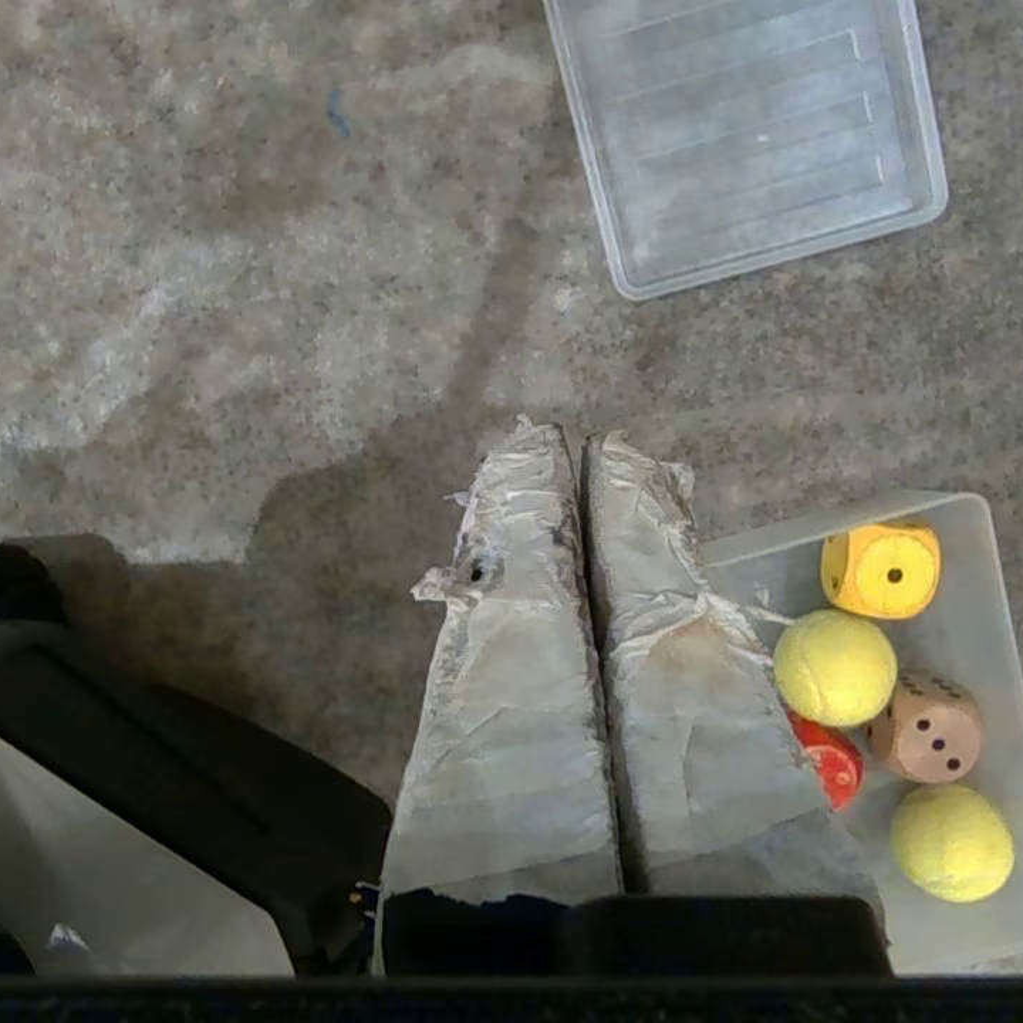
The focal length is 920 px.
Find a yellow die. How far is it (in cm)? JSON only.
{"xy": [881, 570], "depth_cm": 48.6}
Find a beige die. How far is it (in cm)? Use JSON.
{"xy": [928, 728], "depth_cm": 51.0}
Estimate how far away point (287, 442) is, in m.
0.55
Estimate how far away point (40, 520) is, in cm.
56.7
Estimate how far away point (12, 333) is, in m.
0.55
